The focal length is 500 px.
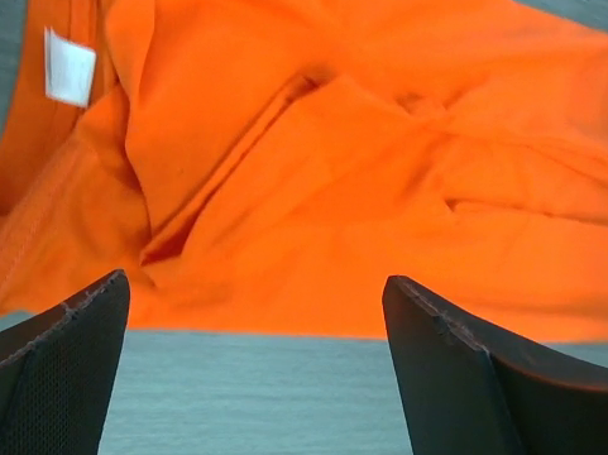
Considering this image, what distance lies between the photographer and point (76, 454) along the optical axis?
0.345ft

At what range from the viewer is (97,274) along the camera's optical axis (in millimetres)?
217

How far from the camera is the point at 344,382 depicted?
298 mm

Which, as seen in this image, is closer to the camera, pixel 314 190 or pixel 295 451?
pixel 314 190

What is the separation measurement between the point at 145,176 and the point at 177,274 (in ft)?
0.159

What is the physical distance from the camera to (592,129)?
1.187 ft

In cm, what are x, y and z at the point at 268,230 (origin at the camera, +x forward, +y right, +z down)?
(25.9, -1.9, 0.2)

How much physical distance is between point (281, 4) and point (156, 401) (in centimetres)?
20.9

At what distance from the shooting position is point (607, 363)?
40.2 centimetres

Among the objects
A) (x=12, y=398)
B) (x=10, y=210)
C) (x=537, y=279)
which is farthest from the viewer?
(x=537, y=279)

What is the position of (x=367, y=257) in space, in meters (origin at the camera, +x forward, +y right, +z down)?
(0.290, 0.036, 0.017)

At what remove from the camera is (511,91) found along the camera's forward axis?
32.2 cm

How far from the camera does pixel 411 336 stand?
0.420ft

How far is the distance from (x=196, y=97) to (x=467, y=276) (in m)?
0.203

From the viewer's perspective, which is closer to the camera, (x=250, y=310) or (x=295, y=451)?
(x=250, y=310)

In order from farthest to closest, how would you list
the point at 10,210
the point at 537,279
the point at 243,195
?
the point at 537,279 → the point at 243,195 → the point at 10,210

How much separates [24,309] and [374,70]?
21.1 cm

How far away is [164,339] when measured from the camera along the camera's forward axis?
0.817 feet

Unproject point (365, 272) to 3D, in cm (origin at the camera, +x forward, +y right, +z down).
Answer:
(29.1, 3.5, 2.6)

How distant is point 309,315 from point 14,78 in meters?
0.186

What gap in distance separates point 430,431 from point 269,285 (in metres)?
0.158

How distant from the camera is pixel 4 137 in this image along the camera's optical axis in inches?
8.09
